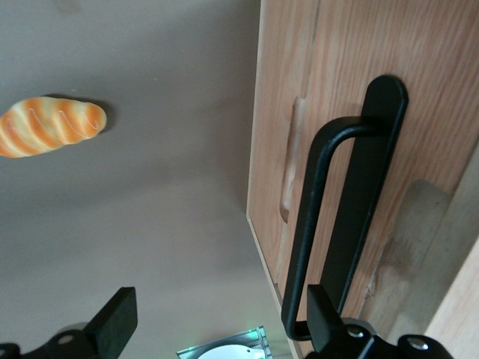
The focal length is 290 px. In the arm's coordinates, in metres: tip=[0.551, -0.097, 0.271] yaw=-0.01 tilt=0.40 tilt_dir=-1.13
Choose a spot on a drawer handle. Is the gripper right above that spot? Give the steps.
Drawer handle: pixel (346, 206)
Spot straight below the gripper: (194, 124)
Gap right in the image ≈ 0.082 m
Gap up in the image ≈ 0.026 m, after correcting for the viewing angle (in raw pixels, the point is below the landing spot)
Image right, in the arm's axes = (cos(yaw), sin(yaw)) = (cos(-0.01), sin(-0.01)) = (1.000, -0.010)
Image up, in the arm's axes = (-sin(yaw), cos(yaw)) = (0.010, 1.000)
Move = gap right × image right + gap up × image up = 0.082 × (1.000, -0.010) + 0.026 × (0.010, 1.000) = (0.082, 0.025) m
Goal = tip + move = (0.551, -0.097) + (0.082, 0.025) = (0.633, -0.072) m
Distance to move = √(0.082² + 0.025²) = 0.086 m
Lined up (within 0.02 m)? 0.086 ≥ 0.02, so no
